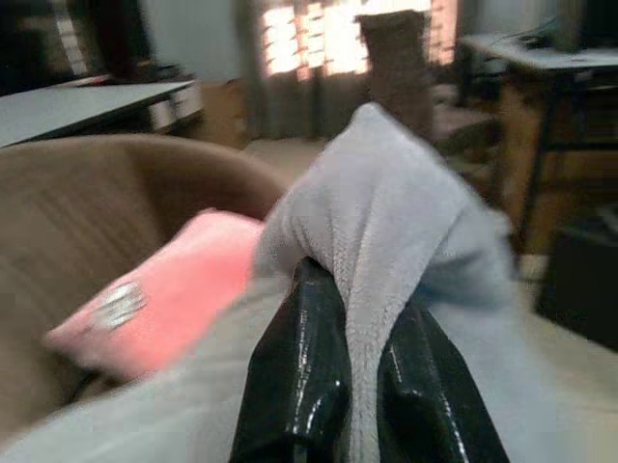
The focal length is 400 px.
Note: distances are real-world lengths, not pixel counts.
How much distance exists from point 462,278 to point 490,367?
2.4cm

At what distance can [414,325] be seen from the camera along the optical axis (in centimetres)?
6.7

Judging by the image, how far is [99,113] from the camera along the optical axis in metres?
0.948

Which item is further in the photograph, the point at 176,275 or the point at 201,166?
the point at 201,166

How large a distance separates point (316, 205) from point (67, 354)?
23.77 inches

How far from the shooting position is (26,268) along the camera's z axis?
58.1 centimetres

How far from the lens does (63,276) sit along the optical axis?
2.043 feet

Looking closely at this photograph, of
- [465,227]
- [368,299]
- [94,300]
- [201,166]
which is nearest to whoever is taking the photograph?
[368,299]

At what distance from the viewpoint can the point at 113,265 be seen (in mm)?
696

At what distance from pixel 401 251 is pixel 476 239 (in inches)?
1.24

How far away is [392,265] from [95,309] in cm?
58.9

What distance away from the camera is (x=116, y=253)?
2.320ft

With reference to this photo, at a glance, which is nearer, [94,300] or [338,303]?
[338,303]

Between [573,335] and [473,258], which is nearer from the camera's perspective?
[473,258]

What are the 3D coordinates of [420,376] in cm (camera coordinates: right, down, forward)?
(1.6, 2.2, 6.0)

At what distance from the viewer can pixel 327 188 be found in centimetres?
9.5

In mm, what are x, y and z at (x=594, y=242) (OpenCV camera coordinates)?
(657, 24, 913)

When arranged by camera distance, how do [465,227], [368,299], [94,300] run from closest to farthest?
[368,299]
[465,227]
[94,300]

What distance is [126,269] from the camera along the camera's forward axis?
714 mm

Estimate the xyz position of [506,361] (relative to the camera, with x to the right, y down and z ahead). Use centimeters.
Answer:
(5.0, 3.4, 10.2)

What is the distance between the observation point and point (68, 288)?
623mm
